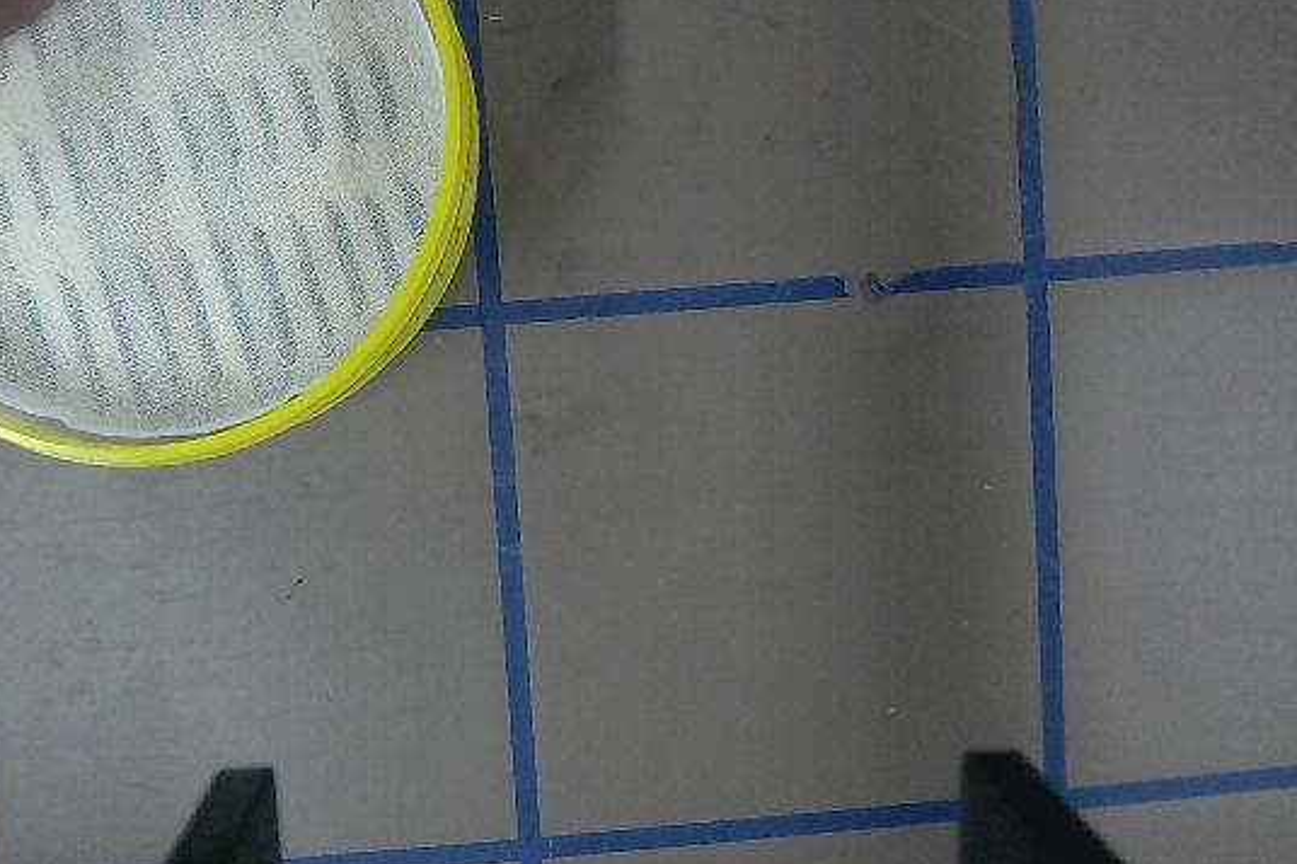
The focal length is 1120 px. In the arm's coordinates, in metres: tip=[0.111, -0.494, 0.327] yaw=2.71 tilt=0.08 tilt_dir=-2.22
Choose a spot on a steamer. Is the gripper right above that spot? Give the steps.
Steamer: pixel (127, 119)
Where the gripper would land: (546, 497)
Offset right in the image ≈ -0.151 m
Offset up in the image ≈ 0.148 m
Image right, in the arm's axes = (cos(yaw), sin(yaw)) = (cos(2.71), sin(2.71)) = (-0.908, 0.418)
Image up, in the arm's axes = (-sin(yaw), cos(yaw)) = (-0.418, -0.908)
Move = offset right × image right + offset up × image up = -0.151 × (-0.908, 0.418) + 0.148 × (-0.418, -0.908) = (0.075, -0.198) m
Target = tip + move = (0.111, -0.494) + (0.075, -0.198) = (0.186, -0.692) m
Length of the move = √(0.075² + (-0.198)²) = 0.212 m
Lined up (within 0.02 m)? 0.212 ≥ 0.02, so no
